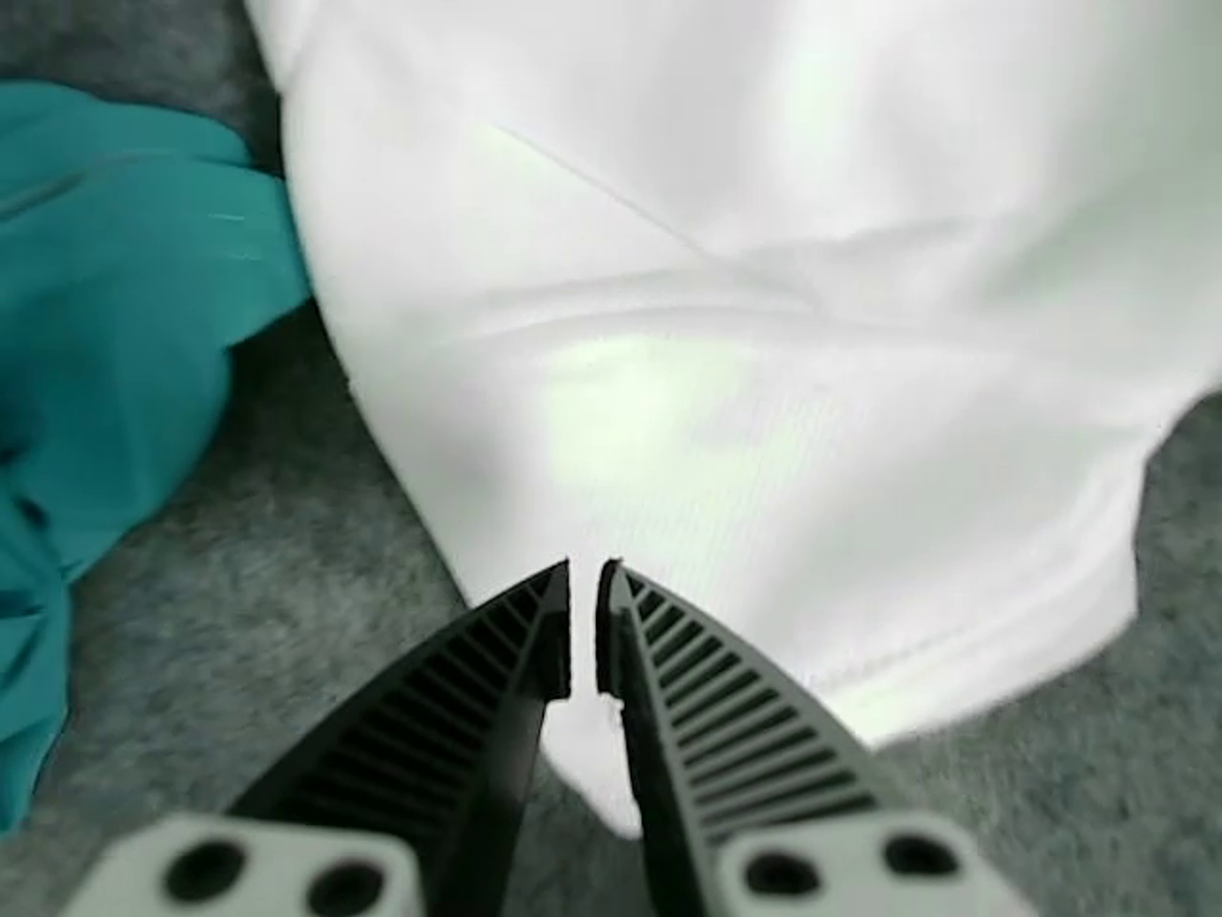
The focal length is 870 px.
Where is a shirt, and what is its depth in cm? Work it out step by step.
Location: (766, 346)
Edge pixels: (363, 418), (1179, 418)
Span in the image = 1179 - 363 = 816 px
Actual span ≈ 15.0 cm
Depth = focal length × actual span / span in the image = 870 × 15.0 / 816 = 16.0 cm
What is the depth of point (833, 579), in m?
0.17
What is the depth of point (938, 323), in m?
0.16
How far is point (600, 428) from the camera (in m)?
0.17
